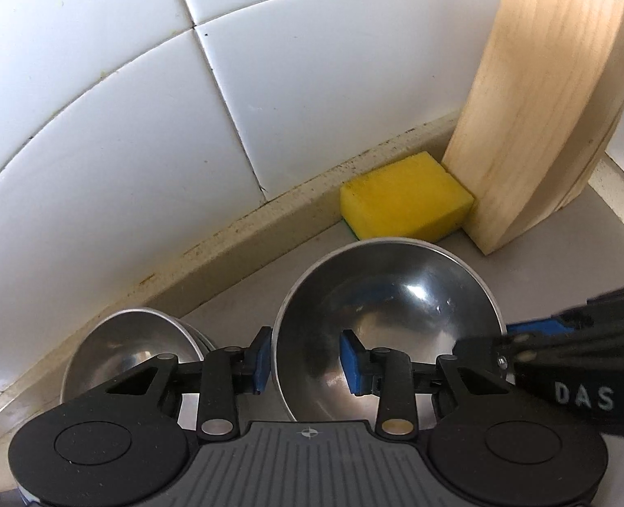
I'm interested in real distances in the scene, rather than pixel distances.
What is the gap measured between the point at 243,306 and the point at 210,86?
0.14 metres

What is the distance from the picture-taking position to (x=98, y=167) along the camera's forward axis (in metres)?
0.12

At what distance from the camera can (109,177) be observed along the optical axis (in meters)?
0.13

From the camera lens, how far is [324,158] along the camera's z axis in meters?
0.20

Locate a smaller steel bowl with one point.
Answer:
(130, 349)

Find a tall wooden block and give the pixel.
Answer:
[534,125]

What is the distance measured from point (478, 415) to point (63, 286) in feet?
0.74

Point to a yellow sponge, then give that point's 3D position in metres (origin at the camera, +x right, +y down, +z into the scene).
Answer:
(405,207), at (0.058, -0.029, 0.183)

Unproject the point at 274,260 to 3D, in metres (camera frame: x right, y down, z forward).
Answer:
(-0.027, 0.005, 0.220)

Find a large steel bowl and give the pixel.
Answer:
[392,301]

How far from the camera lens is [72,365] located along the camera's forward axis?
5.35 inches

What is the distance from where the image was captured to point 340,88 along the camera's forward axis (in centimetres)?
16.5

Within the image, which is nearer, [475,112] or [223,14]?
[223,14]

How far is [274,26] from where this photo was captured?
0.12 meters

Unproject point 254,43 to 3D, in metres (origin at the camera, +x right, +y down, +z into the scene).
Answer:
(-0.027, -0.100, 0.120)

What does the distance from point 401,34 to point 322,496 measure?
0.21 metres

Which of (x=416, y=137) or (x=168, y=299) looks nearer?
(x=168, y=299)

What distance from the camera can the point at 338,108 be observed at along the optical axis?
6.95 inches

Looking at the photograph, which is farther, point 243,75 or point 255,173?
point 255,173

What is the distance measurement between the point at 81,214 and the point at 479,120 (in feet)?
0.78

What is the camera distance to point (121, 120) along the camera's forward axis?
0.11 metres
